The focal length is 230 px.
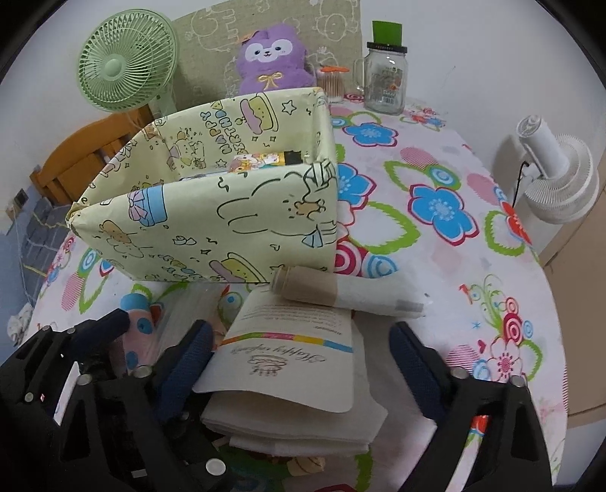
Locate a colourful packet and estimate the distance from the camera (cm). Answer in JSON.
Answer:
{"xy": [261, 161], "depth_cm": 21.3}

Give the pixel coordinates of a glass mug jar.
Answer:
(386, 80)

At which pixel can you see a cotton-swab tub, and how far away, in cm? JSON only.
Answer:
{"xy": [333, 83], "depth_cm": 36.1}

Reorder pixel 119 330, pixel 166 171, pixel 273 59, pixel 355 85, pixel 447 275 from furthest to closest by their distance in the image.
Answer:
1. pixel 355 85
2. pixel 273 59
3. pixel 166 171
4. pixel 447 275
5. pixel 119 330

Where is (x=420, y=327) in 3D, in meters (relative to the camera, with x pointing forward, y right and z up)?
(0.143, 0.083, -0.048)

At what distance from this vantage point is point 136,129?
1.502 ft

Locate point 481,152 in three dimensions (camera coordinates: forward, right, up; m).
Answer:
(0.478, 0.532, 0.315)

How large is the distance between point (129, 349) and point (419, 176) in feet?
1.071

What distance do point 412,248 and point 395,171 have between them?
0.112 metres

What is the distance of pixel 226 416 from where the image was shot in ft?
0.236

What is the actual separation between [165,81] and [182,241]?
374 millimetres

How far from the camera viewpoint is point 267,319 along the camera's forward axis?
4.47 inches

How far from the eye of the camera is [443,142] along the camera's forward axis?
285mm

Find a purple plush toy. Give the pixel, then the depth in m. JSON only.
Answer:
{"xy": [275, 61], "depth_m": 0.303}

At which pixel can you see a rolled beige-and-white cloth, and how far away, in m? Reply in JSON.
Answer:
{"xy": [333, 291], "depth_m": 0.125}

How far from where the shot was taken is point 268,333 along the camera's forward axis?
0.103 m

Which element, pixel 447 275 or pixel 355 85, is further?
pixel 355 85

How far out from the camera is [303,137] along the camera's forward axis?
0.696 ft

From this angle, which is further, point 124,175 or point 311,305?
point 124,175

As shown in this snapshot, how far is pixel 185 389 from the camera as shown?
73 millimetres

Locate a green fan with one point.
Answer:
(127, 68)

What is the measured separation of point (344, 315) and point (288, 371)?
5.4 centimetres

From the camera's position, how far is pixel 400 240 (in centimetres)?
18.5
